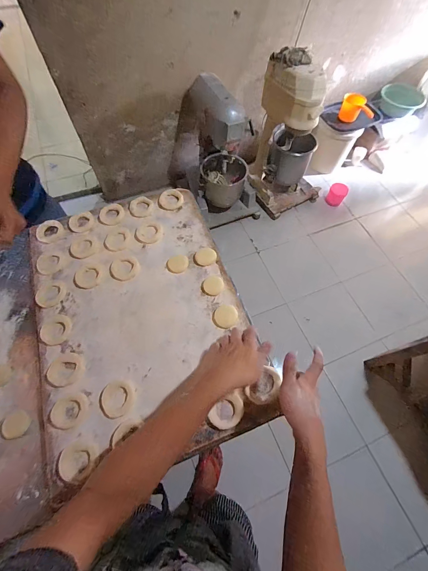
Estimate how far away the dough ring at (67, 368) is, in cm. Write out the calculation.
Edge pixels: (46, 370), (83, 370)
Actual size ≈ 7.1 cm
Size in the image = 83 − 46 = 37 px
Focal length ≈ 260 px
Distance = focal length × actual size / size in the image = 260 × 7.1 / 37 = 49.9 cm
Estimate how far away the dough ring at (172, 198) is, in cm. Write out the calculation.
Edge pixels: (158, 200), (183, 200)
Actual size ≈ 7.0 cm
Size in the image = 183 − 158 = 25 px
Distance = focal length × actual size / size in the image = 260 × 7.0 / 25 = 72.8 cm
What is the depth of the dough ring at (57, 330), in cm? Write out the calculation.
Edge pixels: (39, 330), (71, 330)
Actual size ≈ 6.4 cm
Size in the image = 71 − 39 = 32 px
Distance = focal length × actual size / size in the image = 260 × 6.4 / 32 = 52.0 cm
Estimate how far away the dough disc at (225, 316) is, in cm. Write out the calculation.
Edge pixels: (212, 317), (238, 317)
Actual size ≈ 5.6 cm
Size in the image = 238 − 212 = 26 px
Distance = focal length × actual size / size in the image = 260 × 5.6 / 26 = 56.0 cm
